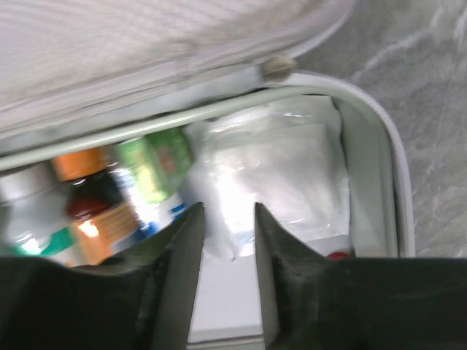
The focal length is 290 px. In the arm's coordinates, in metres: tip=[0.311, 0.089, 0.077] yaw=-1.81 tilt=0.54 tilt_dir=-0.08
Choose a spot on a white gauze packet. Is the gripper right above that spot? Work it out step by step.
White gauze packet: pixel (281, 164)
Going straight down, the gripper lands at: (240, 172)
Offset right in the picture ≈ 0.028 m
Offset up in the picture ≈ 0.007 m
Picture right, in the arm's axes = (cos(yaw), sin(yaw)) = (cos(-1.81), sin(-1.81)) = (-0.237, -0.972)
Picture up, in the arm's axes = (-sin(yaw), cos(yaw)) = (0.972, -0.237)
Move = offset right * picture right + offset up * picture up = 0.028 * (-0.237, -0.972) + 0.007 * (0.972, -0.237) = (0.000, -0.029) m
Goal = tip + move = (0.311, 0.089) + (0.000, -0.029) = (0.311, 0.060) m
Distance to move = sqrt(0.000^2 + (-0.029)^2) = 0.029 m
Lined up (within 0.02 m)? 0.029 >= 0.02, so no
